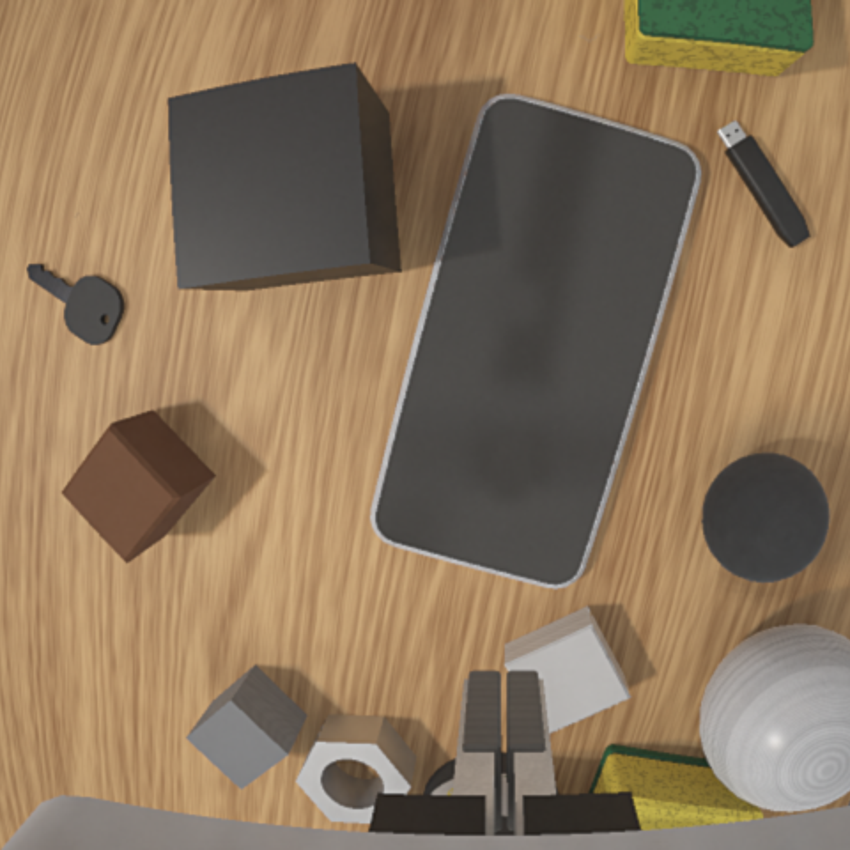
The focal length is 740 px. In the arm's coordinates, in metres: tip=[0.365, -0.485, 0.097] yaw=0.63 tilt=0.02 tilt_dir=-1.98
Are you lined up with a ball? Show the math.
Ball: at (765, 517)
Where the gripper would land: (507, 553)
Offset right in the picture: about 0.078 m
Offset up in the picture: about 0.021 m
Picture right, in the arm's axes = (cos(yaw), sin(yaw)) = (cos(0.63), sin(0.63)) = (0.808, 0.589)
Picture up, in the arm's axes = (-sin(yaw), cos(yaw)) = (-0.589, 0.808)
Move = offset right * picture right + offset up * picture up = 0.078 * (0.808, 0.589) + 0.021 * (-0.589, 0.808) = (0.051, 0.063) m
Target = tip + move = (0.365, -0.485) + (0.051, 0.063) = (0.416, -0.422) m
Distance to move = sqrt(0.051^2 + 0.063^2) = 0.081 m
Lined up (within 0.02 m)? 0.081 >= 0.02, so no
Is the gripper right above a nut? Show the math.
Nut: at (360, 744)
Where the gripper would land: (507, 553)
Offset right in the picture: about -0.053 m
Offset up in the picture: about -0.071 m
Picture right, in the arm's axes = (cos(yaw), sin(yaw)) = (cos(0.63), sin(0.63)) = (0.808, 0.589)
Picture up, in the arm's axes = (-sin(yaw), cos(yaw)) = (-0.589, 0.808)
Move = offset right * picture right + offset up * picture up = -0.053 * (0.808, 0.589) + (-0.071) * (-0.589, 0.808) = (-0.001, -0.089) m
Target = tip + move = (0.365, -0.485) + (-0.001, -0.089) = (0.364, -0.574) m
Distance to move = sqrt((-0.001)^2 + (-0.089)^2) = 0.089 m
Lined up (within 0.02 m)? 0.089 >= 0.02, so no
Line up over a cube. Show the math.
Cube: at (282, 181)
Where the gripper would land: (507, 553)
Offset right in the picture: about -0.058 m
Offset up in the picture: about 0.117 m
Picture right, in the arm's axes = (cos(yaw), sin(yaw)) = (cos(0.63), sin(0.63)) = (0.808, 0.589)
Picture up, in the arm's axes = (-sin(yaw), cos(yaw)) = (-0.589, 0.808)
Move = offset right * picture right + offset up * picture up = -0.058 * (0.808, 0.589) + 0.117 * (-0.589, 0.808) = (-0.116, 0.060) m
Target = tip + move = (0.365, -0.485) + (-0.116, 0.060) = (0.249, -0.425) m
Distance to move = sqrt((-0.116)^2 + 0.060^2) = 0.131 m
Lined up before moving (within 0.02 m)? 0.131 >= 0.02, so no
